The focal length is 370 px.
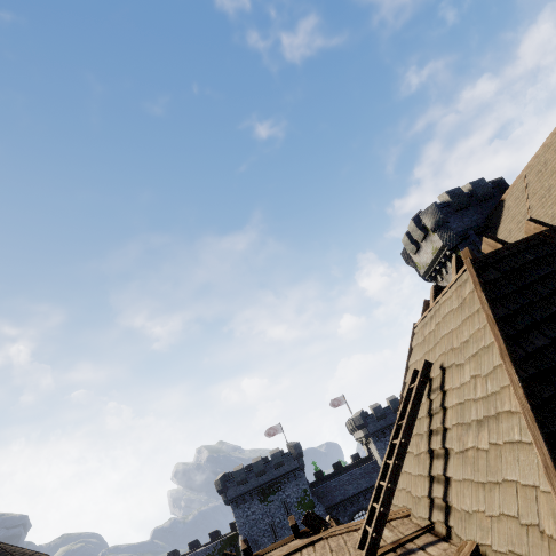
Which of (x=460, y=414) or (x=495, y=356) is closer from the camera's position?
(x=495, y=356)

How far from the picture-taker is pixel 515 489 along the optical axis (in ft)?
11.0

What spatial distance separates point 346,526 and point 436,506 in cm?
297

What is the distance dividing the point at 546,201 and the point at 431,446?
65.9 feet

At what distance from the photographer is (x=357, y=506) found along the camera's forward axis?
4719cm

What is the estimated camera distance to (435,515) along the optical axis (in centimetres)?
510

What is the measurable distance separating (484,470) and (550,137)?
23.4 m

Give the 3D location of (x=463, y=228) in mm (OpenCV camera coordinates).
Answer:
(14214, -3731, 27536)

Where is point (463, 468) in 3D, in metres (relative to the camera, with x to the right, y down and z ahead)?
(2.35, 2.41, 4.46)

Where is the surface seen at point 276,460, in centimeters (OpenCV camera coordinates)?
(-18, 2362, 4649)

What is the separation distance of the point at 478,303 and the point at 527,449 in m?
2.05

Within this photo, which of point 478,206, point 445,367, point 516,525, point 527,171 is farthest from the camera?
point 478,206

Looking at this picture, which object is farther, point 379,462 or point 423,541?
point 379,462

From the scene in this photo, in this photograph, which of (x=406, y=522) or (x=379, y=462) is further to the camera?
(x=379, y=462)

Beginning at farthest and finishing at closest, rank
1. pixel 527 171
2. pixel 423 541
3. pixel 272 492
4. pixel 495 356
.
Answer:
pixel 272 492 > pixel 527 171 > pixel 423 541 > pixel 495 356

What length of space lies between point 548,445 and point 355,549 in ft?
14.1

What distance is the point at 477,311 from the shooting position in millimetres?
4882

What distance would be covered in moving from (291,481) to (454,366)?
47779 mm

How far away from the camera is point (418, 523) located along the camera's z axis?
572cm

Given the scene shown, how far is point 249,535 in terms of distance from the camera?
4375 centimetres

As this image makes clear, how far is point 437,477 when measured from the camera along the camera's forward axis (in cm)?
532

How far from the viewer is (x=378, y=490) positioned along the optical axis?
5772 mm

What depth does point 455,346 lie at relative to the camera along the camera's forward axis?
5.39 m
